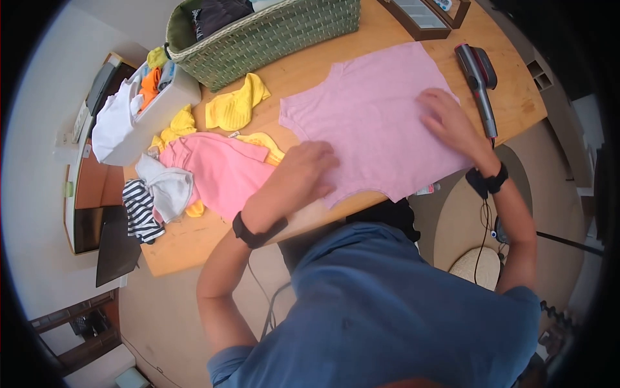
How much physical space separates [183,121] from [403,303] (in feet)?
1.908

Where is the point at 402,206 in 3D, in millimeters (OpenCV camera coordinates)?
(311, 34, 591)

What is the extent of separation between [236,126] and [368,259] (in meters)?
0.377

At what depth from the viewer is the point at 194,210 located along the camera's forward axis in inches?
16.38

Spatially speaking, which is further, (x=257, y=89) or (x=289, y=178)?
(x=257, y=89)

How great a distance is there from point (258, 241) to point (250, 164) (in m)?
0.155

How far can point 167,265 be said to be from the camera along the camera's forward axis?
46.3 cm

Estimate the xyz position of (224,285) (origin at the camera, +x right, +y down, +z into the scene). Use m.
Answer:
(-0.150, 0.164, 0.319)

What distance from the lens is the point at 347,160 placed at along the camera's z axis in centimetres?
36.9

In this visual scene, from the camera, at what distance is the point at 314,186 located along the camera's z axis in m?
0.305

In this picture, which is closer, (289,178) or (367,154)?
(289,178)

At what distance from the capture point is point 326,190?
339 mm

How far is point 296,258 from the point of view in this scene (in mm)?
556

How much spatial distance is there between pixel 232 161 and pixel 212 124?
10.9 cm

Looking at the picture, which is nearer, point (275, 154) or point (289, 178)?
point (289, 178)

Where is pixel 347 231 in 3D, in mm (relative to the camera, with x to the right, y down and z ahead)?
(107, 92, 496)

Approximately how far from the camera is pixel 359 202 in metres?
0.376

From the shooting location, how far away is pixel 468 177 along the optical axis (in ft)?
1.015

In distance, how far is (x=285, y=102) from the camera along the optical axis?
380 mm

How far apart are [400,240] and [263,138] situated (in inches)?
15.53

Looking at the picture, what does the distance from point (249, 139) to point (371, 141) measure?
0.244m
